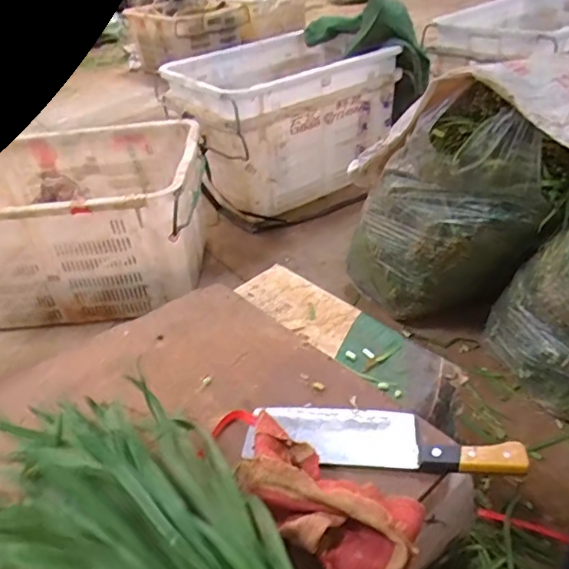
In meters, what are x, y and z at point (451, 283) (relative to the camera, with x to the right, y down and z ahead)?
(0.341, -0.002, 1.105)

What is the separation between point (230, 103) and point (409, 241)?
0.617 m

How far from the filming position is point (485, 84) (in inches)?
33.71

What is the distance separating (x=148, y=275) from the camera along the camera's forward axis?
124.2 centimetres

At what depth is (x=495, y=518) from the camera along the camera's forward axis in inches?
33.28

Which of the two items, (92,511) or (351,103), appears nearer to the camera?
(92,511)

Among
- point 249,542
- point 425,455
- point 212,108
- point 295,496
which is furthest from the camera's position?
point 212,108

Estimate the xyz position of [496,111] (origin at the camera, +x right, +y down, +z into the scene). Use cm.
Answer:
(35.3, -28.8, 89.8)

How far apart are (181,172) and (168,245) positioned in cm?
16.1

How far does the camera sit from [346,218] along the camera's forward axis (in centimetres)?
162.0

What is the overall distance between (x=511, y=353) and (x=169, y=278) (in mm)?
750

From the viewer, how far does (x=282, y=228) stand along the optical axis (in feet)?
5.262

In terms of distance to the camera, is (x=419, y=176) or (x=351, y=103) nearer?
(x=419, y=176)

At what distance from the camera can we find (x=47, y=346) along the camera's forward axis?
1.289 metres

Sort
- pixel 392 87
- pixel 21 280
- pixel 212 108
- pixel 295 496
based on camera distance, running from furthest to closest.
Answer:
1. pixel 392 87
2. pixel 212 108
3. pixel 21 280
4. pixel 295 496

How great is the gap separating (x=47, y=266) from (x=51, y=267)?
0.033 ft

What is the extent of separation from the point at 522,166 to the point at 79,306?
1005mm

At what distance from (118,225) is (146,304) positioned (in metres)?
0.229

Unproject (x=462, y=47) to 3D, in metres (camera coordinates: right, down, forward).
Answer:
(0.570, -0.761, 1.734)

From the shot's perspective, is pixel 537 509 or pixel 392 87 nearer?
pixel 537 509

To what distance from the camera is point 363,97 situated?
1.620 meters

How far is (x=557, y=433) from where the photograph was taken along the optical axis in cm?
98.6

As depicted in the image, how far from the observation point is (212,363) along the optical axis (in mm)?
659
